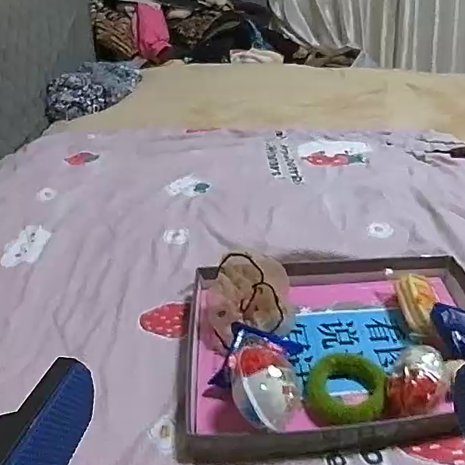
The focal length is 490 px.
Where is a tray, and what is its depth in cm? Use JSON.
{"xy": [199, 447], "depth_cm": 36.5}
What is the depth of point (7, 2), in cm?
99.3
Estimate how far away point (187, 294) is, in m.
0.549
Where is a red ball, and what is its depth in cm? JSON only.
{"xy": [415, 381], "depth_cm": 38.1}
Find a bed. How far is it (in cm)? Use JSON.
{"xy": [96, 240], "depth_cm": 62.6}
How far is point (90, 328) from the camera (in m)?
0.485
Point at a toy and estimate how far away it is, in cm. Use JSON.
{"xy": [247, 296], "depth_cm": 49.1}
